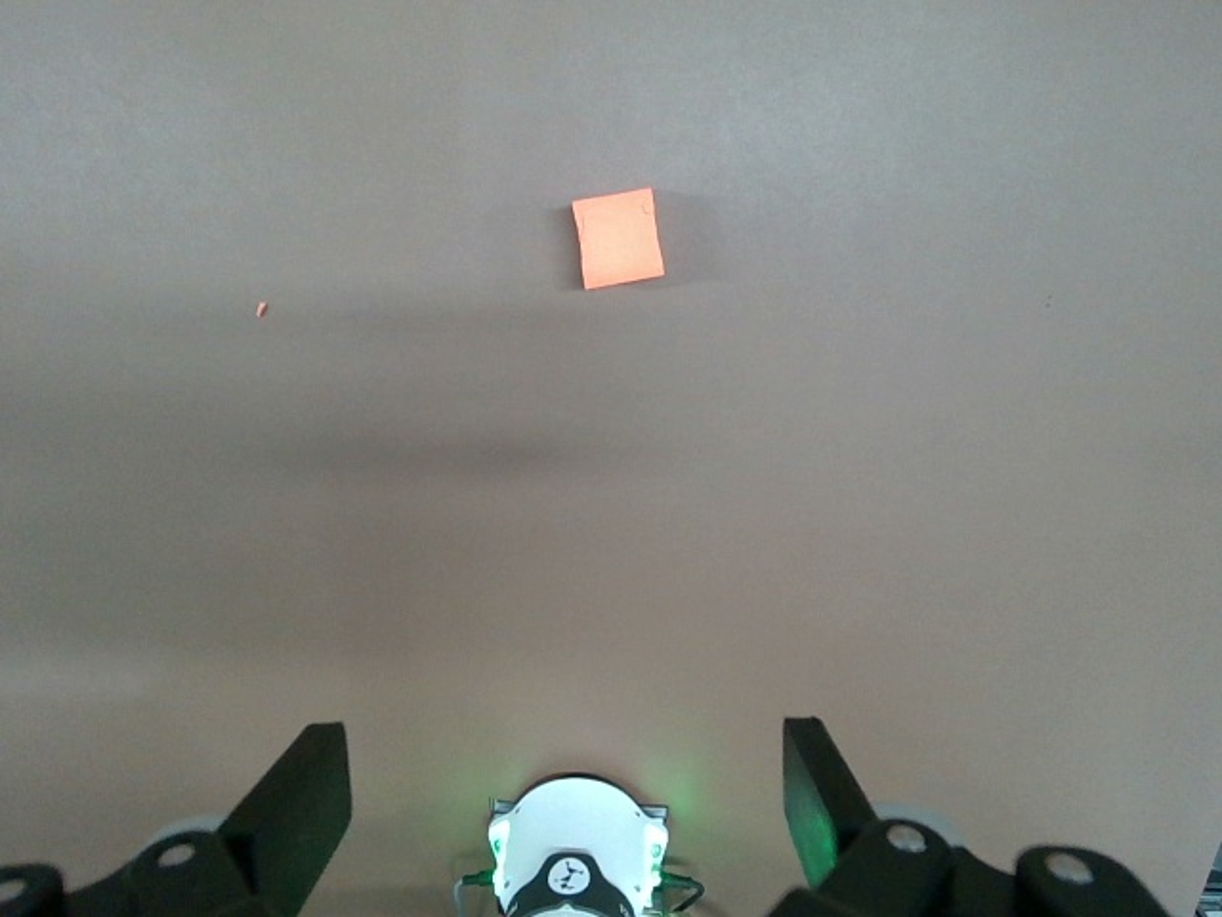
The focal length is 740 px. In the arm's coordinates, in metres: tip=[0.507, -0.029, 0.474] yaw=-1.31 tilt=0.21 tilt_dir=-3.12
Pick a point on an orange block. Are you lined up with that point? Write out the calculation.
Orange block: at (621, 239)
Spot straight below the gripper: (625, 349)
Offset right in the picture ≈ -0.001 m
Offset up in the picture ≈ 0.090 m
Picture right, in the arm's axes = (cos(yaw), sin(yaw)) = (cos(-1.31), sin(-1.31)) = (0.258, -0.966)
Picture up, in the arm's axes = (-sin(yaw), cos(yaw)) = (0.966, 0.258)
Move = offset right × picture right + offset up × picture up = -0.001 × (0.258, -0.966) + 0.090 × (0.966, 0.258) = (0.087, 0.024) m
Target = tip + move = (0.507, -0.029) + (0.087, 0.024) = (0.594, -0.005) m
Distance to move = √(0.087² + 0.024²) = 0.090 m
Lined up (within 0.02 m)? 0.090 ≥ 0.02, so no
